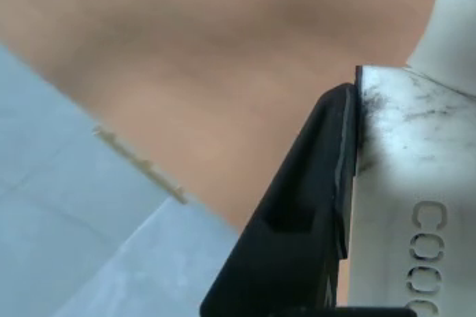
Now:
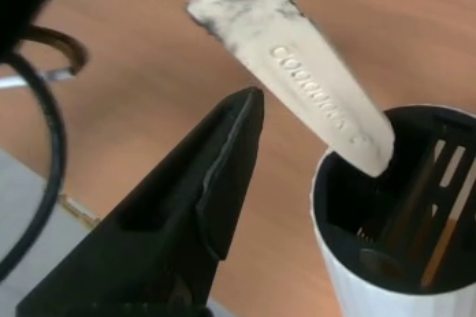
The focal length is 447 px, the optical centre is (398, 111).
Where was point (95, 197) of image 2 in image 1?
[147, 137]
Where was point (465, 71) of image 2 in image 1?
out of view
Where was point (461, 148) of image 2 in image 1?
out of view
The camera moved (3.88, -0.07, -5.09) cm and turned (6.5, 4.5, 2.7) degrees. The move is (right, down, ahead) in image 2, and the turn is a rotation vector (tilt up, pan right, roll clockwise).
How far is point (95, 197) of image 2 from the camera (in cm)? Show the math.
In image 1: (147, 137)
Lens distortion: small
With the camera's turn undone = (147, 137) rotated by (-6.5, -4.5, -2.7) degrees = (97, 205)
Parallax in y = 205 - 197 = 8 px, too small to triangulate
Estimated depth ~ 57.0 cm
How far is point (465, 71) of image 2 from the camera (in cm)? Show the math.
In image 1: out of view, so can't triangulate
Estimated depth ~ 68.4 cm
